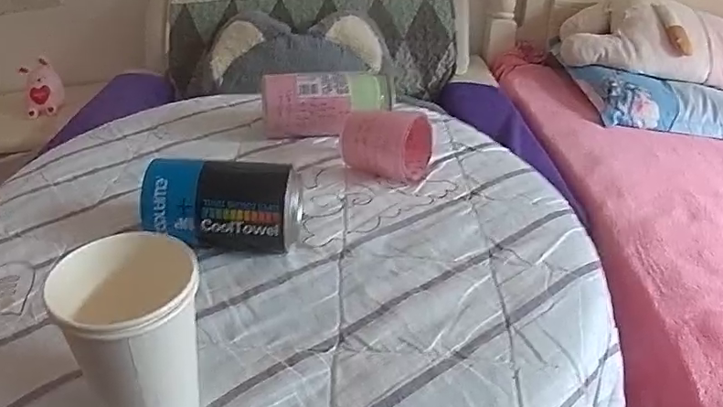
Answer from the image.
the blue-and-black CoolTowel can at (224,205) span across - 6.0 cm
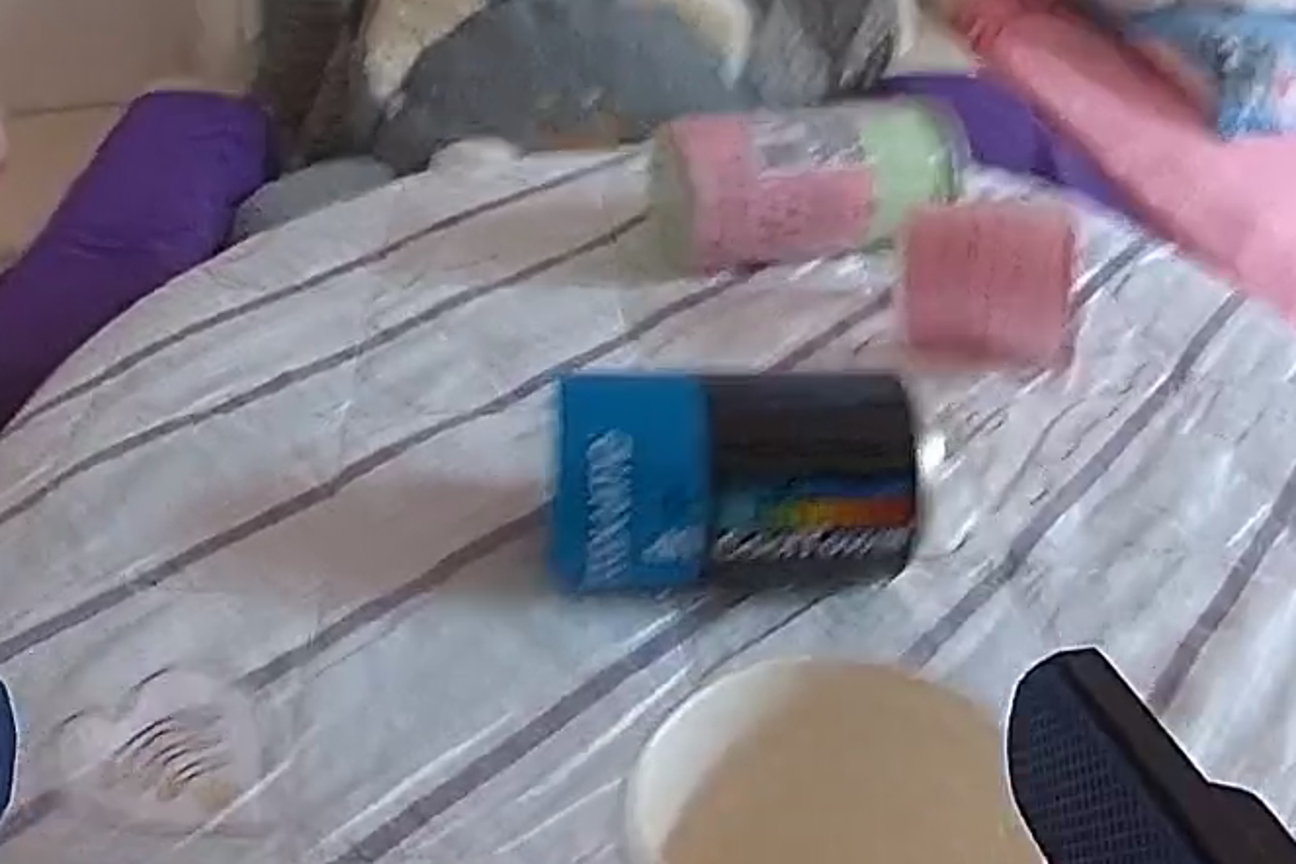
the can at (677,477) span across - 6.1 cm
